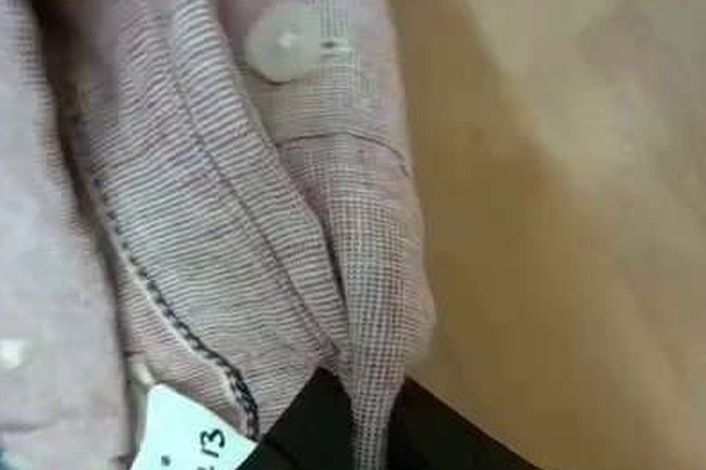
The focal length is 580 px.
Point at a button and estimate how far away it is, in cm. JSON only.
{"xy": [285, 38], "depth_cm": 11.5}
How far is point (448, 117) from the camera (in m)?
0.132
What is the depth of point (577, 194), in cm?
12.1
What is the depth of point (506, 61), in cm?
12.2
